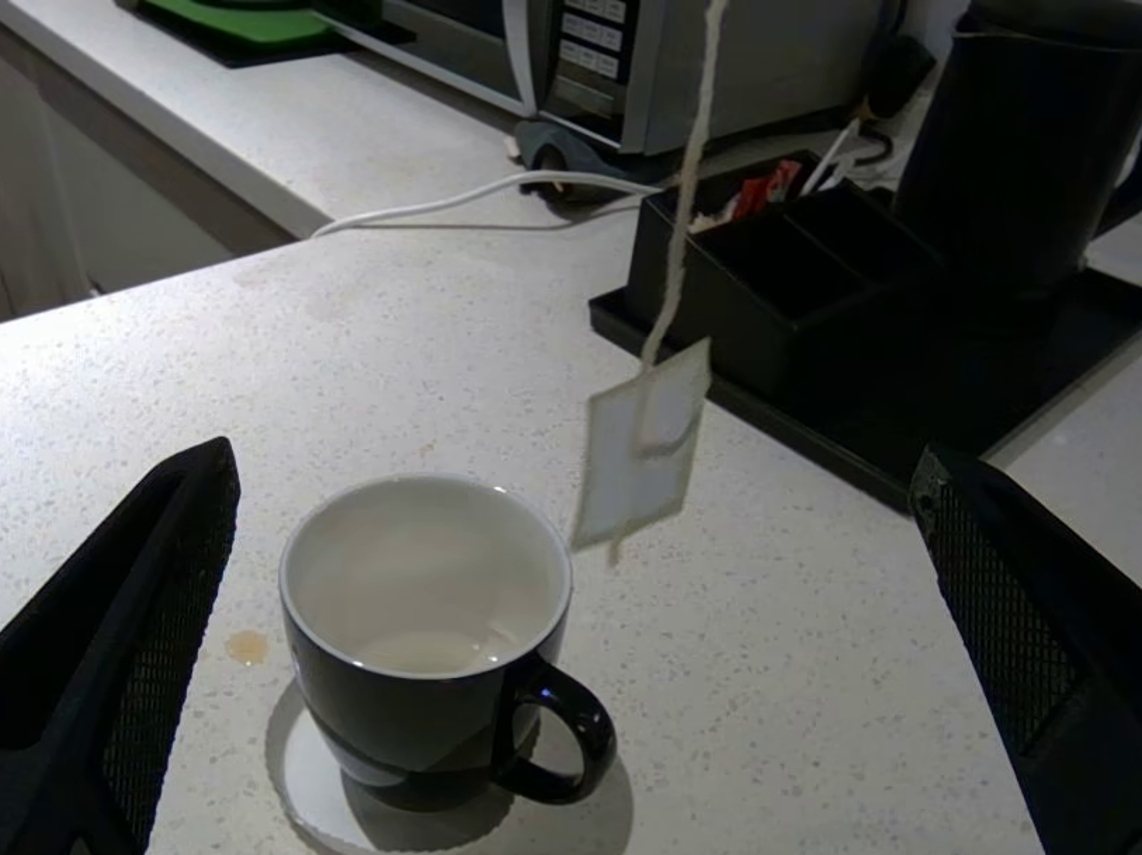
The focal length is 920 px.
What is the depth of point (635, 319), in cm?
56.2
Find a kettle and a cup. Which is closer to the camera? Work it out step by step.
Kettle: at (1059, 68), depth ≈ 49.1 cm
Cup: at (423, 573), depth ≈ 31.1 cm
Depths: 31.1 < 49.1
Closer: cup
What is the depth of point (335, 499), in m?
0.307
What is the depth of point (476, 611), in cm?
30.6
